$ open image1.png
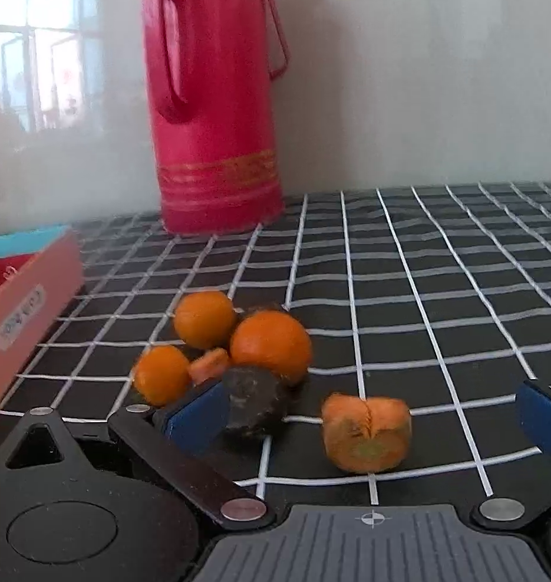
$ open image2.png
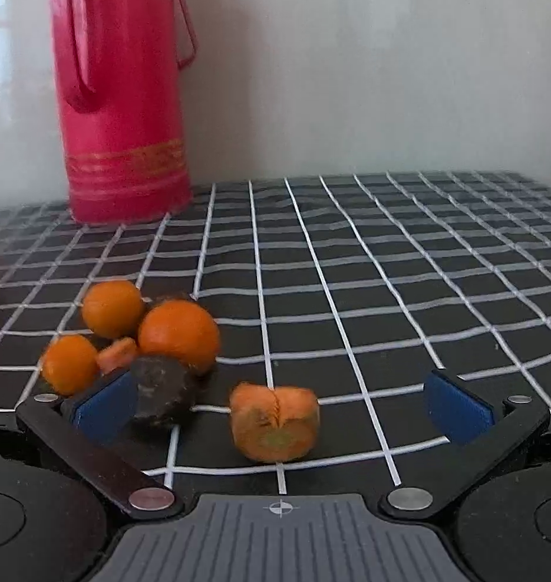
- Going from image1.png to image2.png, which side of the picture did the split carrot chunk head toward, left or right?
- left
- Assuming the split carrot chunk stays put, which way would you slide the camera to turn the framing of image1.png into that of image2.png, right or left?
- right
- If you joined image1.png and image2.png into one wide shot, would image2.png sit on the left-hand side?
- no
